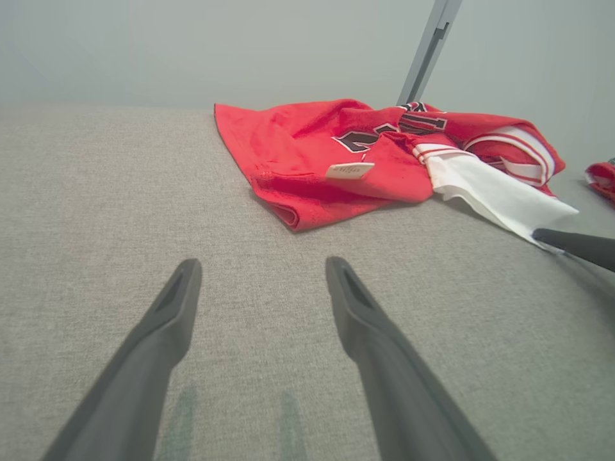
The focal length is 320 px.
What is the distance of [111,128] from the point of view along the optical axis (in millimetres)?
296

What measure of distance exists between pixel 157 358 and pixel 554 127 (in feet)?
4.038

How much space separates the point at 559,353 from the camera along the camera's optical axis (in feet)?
0.711

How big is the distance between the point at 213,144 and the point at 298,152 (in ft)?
0.275

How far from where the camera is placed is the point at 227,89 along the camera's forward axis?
2.201 ft

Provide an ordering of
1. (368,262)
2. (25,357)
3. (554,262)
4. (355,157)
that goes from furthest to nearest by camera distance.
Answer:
(355,157) → (554,262) → (368,262) → (25,357)

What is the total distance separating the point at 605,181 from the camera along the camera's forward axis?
43.4cm

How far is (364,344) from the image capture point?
0.075 m

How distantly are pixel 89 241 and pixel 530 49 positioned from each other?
3.399 ft

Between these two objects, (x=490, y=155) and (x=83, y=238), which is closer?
(x=83, y=238)

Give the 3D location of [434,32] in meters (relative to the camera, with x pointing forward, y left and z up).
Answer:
(0.739, -0.286, 0.449)

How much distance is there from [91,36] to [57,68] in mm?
95

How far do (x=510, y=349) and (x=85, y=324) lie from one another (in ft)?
0.786

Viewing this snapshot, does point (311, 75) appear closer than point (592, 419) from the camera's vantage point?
No

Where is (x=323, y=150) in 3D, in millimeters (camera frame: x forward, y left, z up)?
(336, -16, 83)

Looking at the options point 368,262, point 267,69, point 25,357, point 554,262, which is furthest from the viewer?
point 267,69

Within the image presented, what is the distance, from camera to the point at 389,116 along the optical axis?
35.6cm

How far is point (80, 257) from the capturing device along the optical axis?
168 mm

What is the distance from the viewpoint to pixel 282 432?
141 mm

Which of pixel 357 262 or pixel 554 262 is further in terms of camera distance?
pixel 554 262

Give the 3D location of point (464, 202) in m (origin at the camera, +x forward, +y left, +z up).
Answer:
(0.314, -0.144, 0.026)

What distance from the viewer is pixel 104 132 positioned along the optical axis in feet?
0.928

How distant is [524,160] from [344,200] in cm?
21.4
